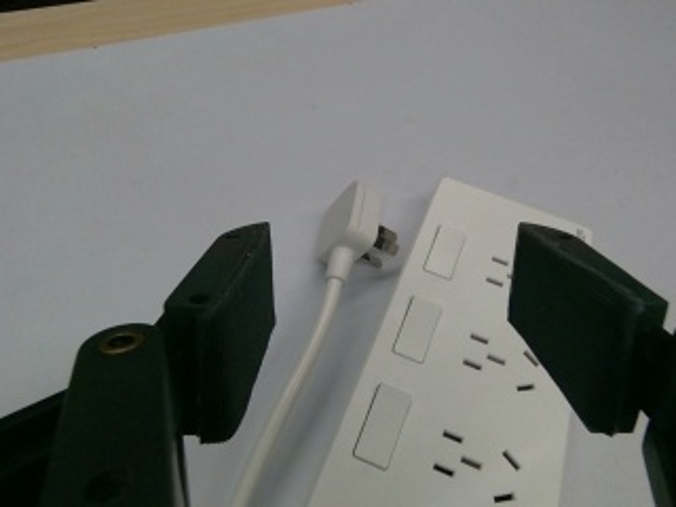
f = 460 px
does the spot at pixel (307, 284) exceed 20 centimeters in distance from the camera yes
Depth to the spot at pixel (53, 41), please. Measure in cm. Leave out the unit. 32.5
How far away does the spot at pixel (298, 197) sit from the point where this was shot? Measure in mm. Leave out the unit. 266
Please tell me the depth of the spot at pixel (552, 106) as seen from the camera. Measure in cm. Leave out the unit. 32.3
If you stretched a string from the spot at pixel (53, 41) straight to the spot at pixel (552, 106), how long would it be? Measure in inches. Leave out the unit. 13.9
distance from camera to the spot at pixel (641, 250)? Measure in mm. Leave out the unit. 258
